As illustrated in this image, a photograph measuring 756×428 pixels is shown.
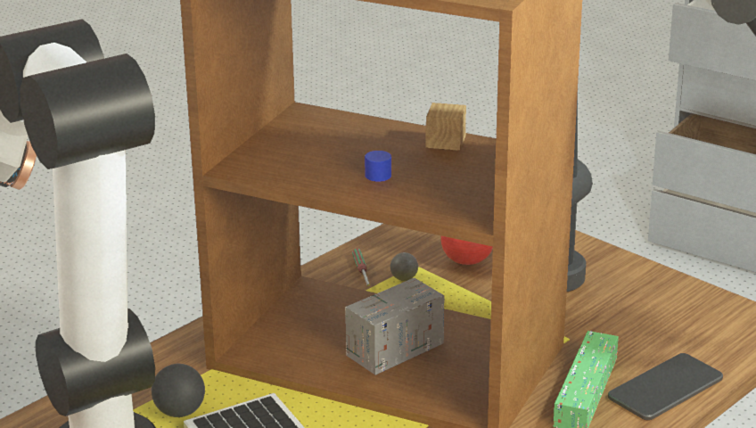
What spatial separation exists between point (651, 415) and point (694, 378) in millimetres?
109

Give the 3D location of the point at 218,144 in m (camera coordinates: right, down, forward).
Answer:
(-0.207, -0.091, 2.044)

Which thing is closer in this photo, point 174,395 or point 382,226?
point 174,395

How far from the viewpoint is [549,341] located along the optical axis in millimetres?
2138

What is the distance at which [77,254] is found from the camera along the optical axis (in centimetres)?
176.6

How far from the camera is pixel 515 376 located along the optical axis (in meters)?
2.02

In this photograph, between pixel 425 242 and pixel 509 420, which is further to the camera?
pixel 425 242

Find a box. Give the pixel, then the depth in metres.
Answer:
[394,325], 2.109 metres

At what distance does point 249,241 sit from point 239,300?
8.5 cm

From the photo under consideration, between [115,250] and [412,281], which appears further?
[412,281]

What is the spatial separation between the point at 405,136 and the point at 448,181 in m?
0.14

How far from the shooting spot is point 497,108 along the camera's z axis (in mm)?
1793

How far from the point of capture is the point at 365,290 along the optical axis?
234.9 centimetres

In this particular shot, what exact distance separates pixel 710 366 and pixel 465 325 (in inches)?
13.52

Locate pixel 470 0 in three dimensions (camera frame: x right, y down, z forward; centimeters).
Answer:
(10.3, -23.9, 176.4)

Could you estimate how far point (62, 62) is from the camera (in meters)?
1.75

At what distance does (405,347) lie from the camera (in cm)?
213.9

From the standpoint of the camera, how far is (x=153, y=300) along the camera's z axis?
12.330ft

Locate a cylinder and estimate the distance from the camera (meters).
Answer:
(378, 166), 1.990 meters
